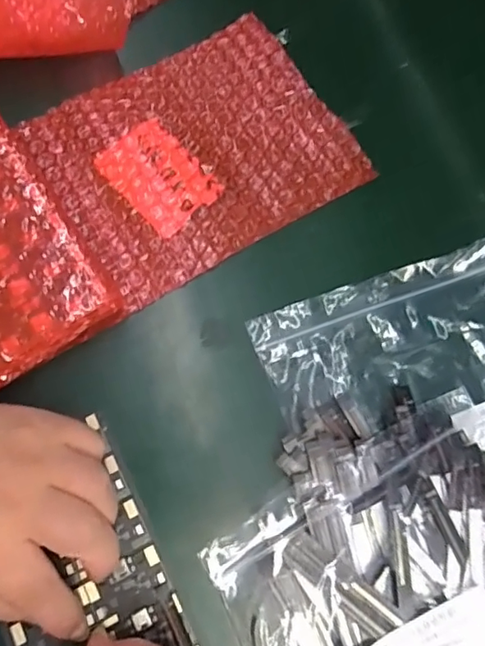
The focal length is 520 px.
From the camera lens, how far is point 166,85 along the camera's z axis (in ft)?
1.055

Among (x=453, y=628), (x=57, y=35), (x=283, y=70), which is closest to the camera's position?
(x=453, y=628)

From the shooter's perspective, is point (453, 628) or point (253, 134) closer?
point (453, 628)

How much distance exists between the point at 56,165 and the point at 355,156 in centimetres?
18.4

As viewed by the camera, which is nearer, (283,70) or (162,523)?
(162,523)

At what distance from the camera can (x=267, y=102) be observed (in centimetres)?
32.6

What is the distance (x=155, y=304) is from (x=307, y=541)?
136 millimetres

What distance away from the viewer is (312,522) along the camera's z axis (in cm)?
25.3

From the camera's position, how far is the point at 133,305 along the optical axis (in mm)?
284

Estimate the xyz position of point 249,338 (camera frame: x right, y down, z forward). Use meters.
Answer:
(0.002, 0.007, 0.290)

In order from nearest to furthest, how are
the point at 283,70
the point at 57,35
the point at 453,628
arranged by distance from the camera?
the point at 453,628 < the point at 57,35 < the point at 283,70

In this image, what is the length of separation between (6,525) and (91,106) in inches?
9.41

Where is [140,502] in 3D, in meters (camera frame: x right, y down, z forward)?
(-0.052, 0.087, 0.262)

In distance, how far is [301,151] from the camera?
321mm

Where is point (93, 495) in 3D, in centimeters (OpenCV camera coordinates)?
(-6.7, 7.5, 23.0)

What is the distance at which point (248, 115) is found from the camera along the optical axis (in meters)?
0.324

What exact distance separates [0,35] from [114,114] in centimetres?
8.4

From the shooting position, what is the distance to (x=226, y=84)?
0.327 meters

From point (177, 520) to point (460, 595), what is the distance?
0.425 ft

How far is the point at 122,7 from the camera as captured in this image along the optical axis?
0.283 m

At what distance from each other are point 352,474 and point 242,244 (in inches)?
5.20

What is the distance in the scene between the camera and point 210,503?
0.266 metres
